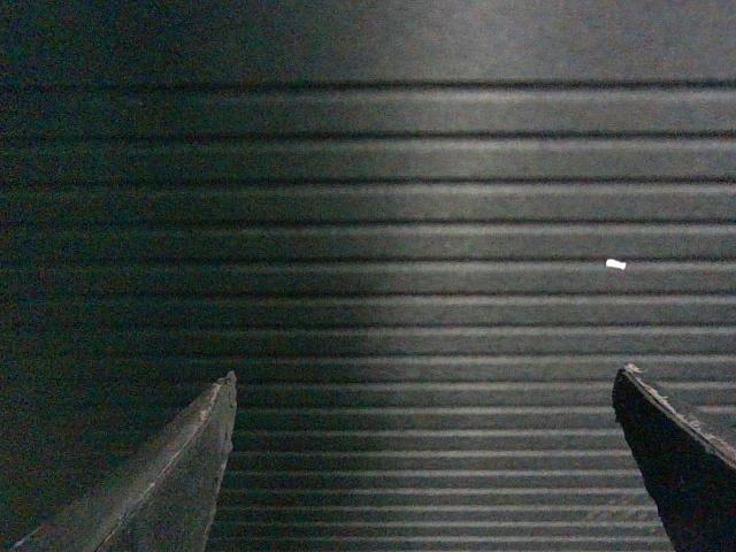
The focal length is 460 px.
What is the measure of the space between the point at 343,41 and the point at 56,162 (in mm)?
163

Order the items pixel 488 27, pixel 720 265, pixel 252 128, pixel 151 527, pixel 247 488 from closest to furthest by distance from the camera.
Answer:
pixel 151 527, pixel 488 27, pixel 252 128, pixel 720 265, pixel 247 488

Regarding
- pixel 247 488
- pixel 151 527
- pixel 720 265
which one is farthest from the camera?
pixel 247 488

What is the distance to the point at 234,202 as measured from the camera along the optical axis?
0.252 m

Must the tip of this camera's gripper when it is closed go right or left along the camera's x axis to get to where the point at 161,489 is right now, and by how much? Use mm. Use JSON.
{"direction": "left", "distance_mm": 42}

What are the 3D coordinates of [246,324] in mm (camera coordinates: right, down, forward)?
(-82, 25, 291)

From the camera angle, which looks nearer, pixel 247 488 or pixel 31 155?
pixel 31 155

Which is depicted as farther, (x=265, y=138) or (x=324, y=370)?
(x=324, y=370)

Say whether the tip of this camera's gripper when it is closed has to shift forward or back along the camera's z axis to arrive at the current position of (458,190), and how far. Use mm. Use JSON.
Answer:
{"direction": "forward", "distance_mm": 146}

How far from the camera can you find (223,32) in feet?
0.692

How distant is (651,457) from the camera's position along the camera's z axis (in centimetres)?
8.5

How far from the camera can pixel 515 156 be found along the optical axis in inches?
9.45

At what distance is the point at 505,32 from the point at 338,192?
111 mm

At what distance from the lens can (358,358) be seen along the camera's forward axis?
304 mm

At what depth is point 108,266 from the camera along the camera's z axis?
27.0cm

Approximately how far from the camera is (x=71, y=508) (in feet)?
0.215

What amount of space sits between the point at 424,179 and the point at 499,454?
0.226 m

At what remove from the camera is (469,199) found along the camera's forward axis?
0.250 metres

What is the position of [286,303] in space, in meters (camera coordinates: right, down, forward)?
(-0.055, 0.011, 0.283)

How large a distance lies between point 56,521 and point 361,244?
210 millimetres

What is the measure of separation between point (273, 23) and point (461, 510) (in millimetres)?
376

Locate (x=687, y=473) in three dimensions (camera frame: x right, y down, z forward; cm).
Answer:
(5.2, 3.2, 7.7)

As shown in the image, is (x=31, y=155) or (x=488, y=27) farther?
(x=31, y=155)

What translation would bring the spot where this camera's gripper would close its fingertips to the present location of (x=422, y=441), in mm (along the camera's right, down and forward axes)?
(26, 94, 243)

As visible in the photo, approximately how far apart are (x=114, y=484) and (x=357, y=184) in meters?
0.202

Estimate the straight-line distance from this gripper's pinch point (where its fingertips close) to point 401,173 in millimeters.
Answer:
165

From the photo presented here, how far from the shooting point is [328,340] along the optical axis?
11.71 inches
